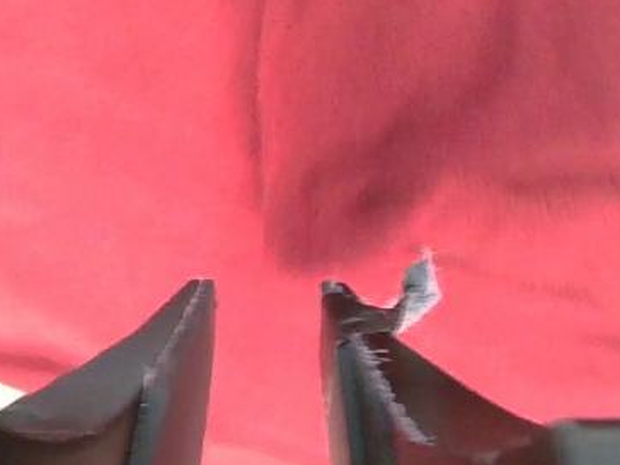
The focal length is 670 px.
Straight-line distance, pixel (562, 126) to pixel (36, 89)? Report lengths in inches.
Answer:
5.0 inches
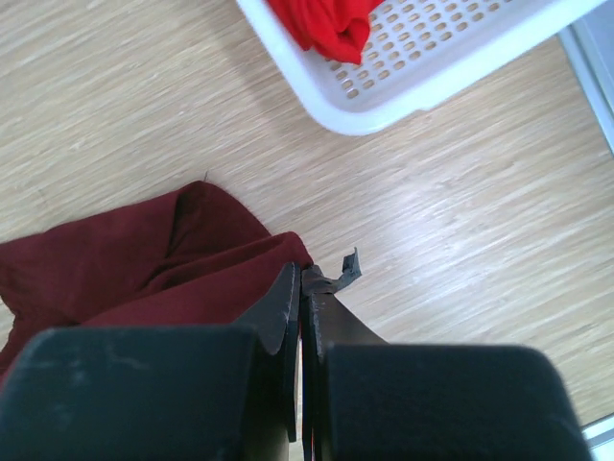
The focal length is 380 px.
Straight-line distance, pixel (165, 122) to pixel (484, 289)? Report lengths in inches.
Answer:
12.9 inches
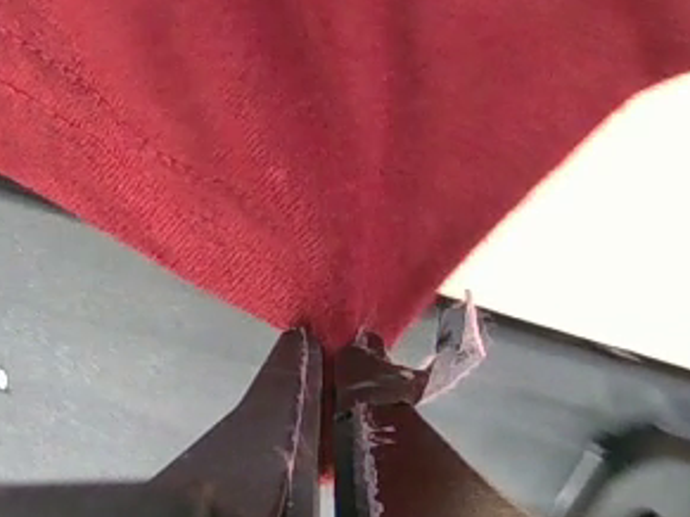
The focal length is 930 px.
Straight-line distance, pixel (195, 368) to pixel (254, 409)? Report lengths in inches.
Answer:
2.1 inches
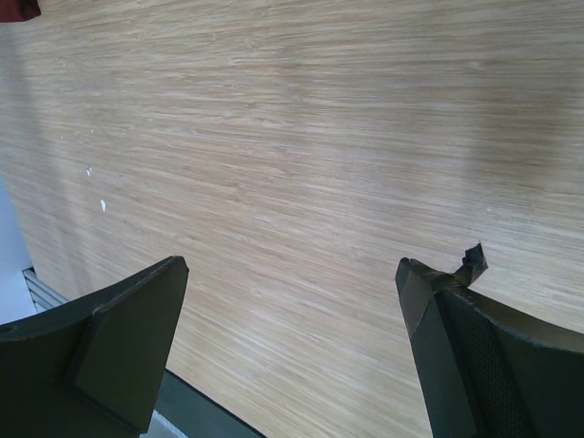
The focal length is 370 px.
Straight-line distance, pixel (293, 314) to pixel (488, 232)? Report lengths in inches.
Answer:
6.6 inches
